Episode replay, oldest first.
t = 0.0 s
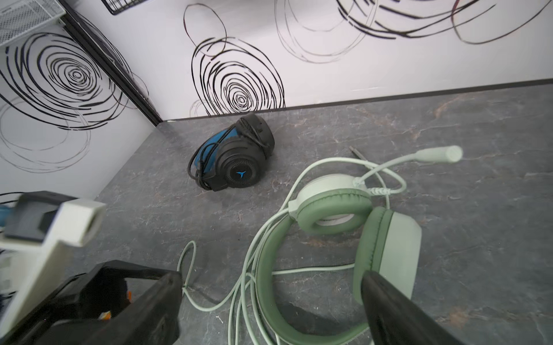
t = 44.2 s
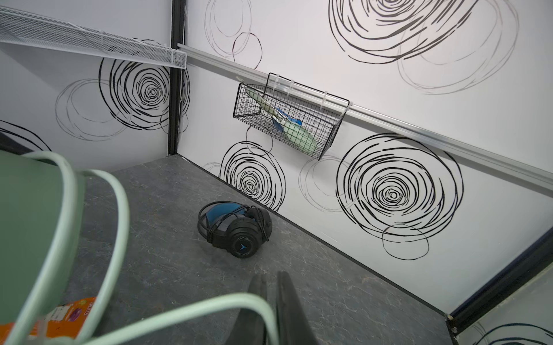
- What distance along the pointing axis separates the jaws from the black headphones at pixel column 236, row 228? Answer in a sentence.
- The black headphones at pixel column 236, row 228 are 31.7 cm ahead.
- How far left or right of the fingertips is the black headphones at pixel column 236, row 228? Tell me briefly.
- Roughly 8.2 cm left.
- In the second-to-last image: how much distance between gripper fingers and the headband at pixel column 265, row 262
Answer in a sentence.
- I'd put it at 19.5 cm.
